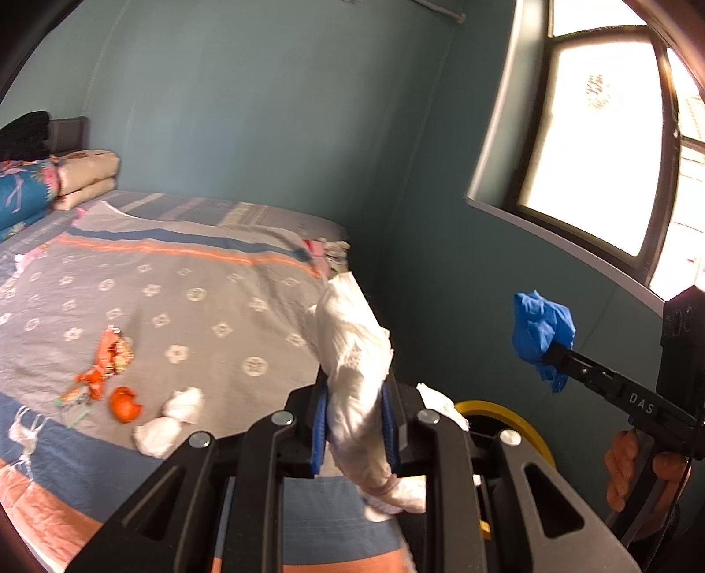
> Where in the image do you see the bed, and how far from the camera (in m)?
(212,282), 0.629 m
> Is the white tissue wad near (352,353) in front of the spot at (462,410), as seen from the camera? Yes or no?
yes
